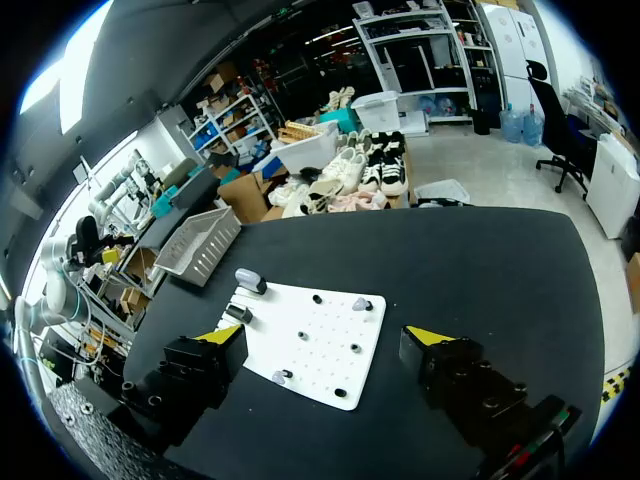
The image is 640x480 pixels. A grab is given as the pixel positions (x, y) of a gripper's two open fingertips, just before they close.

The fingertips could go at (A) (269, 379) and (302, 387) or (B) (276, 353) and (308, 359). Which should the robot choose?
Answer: A

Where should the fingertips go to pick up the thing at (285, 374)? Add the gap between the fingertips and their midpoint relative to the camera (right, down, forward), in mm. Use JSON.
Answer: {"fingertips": [[283, 394], [287, 362]], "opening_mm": 47, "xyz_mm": [-52, 170, 242]}

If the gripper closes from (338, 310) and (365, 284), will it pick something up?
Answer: No

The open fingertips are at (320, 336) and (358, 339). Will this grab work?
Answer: No

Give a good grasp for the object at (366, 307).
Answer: [[345, 308], [382, 303]]

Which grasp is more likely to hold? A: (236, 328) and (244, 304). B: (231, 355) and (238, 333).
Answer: A

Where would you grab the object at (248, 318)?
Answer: [[233, 329], [249, 303]]

